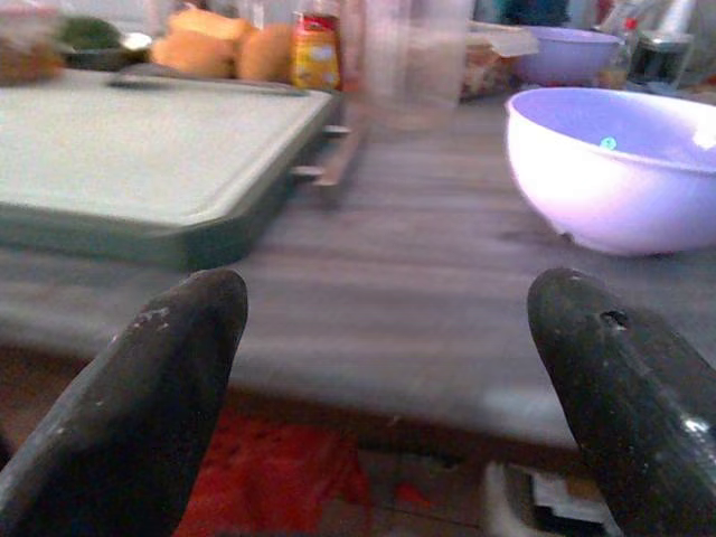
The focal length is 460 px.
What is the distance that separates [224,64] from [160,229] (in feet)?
1.07

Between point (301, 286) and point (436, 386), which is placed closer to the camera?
point (436, 386)

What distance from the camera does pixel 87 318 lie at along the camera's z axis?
16.1 cm

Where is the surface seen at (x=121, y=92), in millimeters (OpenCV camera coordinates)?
(-194, -140, 363)

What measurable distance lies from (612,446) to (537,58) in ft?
1.76

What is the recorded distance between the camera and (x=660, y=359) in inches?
2.45

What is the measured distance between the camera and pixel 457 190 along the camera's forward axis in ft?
0.92

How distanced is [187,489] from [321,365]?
0.266ft

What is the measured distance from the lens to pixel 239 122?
0.31 meters

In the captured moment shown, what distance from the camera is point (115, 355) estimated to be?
2.48 inches

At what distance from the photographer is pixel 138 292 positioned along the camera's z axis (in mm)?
178

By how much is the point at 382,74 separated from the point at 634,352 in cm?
34.8

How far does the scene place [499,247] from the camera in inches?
8.90

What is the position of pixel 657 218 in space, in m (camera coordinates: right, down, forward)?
(0.117, -0.019, 0.180)

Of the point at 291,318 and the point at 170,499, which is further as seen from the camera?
the point at 291,318

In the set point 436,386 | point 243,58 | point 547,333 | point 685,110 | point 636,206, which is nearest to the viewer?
point 547,333

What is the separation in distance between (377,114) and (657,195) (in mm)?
255

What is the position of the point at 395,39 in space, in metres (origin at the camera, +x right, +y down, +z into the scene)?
(0.026, -0.178, 0.357)

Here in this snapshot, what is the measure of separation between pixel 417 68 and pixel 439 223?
19.4cm

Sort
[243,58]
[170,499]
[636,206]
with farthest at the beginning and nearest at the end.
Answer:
[243,58], [636,206], [170,499]

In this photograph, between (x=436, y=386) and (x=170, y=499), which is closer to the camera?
(x=170, y=499)

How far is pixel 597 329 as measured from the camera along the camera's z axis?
72 mm

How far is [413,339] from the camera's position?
166 millimetres
